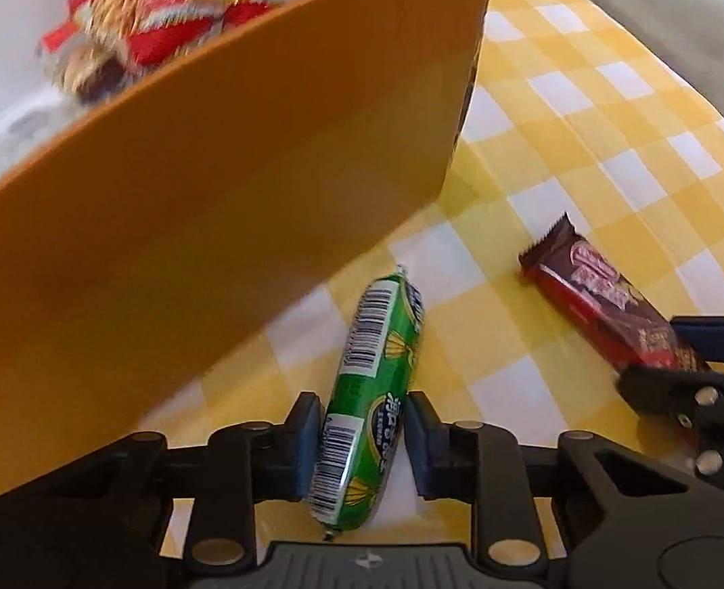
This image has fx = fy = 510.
Prompt: Next: depth of the green snack roll at (x=376, y=395) minus depth of the orange box at (x=204, y=212). Answer in a sentence.
Response: The depth of the green snack roll at (x=376, y=395) exceeds that of the orange box at (x=204, y=212) by 2.9 centimeters.

Prompt: I'd like to know the distance between pixel (x=603, y=175) and the orange box at (x=204, y=212). Answer in a sentence.
Response: The straight-line distance between pixel (x=603, y=175) and the orange box at (x=204, y=212) is 18.4 centimeters.

Prompt: which one is more distant pixel (x=375, y=80) or the bar at (x=603, y=307)
Answer in a sentence.
Response: Between pixel (x=375, y=80) and the bar at (x=603, y=307), the more distant from the lens is the bar at (x=603, y=307).

Prompt: Which of these is closer to the viewer: pixel (x=390, y=518) or pixel (x=358, y=465)? Answer in a sentence.
Response: Weighing pixel (x=390, y=518) against pixel (x=358, y=465) for camera distance, the nearer is pixel (x=358, y=465).

Prompt: Let me know how far beyond pixel (x=509, y=346) pixel (x=603, y=175) sits along the viewing direction. Answer in a sentence.
Response: Compared with pixel (x=509, y=346), pixel (x=603, y=175) is farther from the lens by 3.6 centimeters.

Prompt: Calculate the distance from pixel (x=346, y=133) to the green snack roll at (x=376, y=395). Answer in a sentence.
Response: Between pixel (x=346, y=133) and the green snack roll at (x=376, y=395), the distance is 7.2 centimeters.

Prompt: Which of these two is further from the camera: pixel (x=131, y=404), pixel (x=346, y=133)? Answer in a sentence.
Response: Of pixel (x=131, y=404) and pixel (x=346, y=133), the camera is farther from pixel (x=131, y=404).

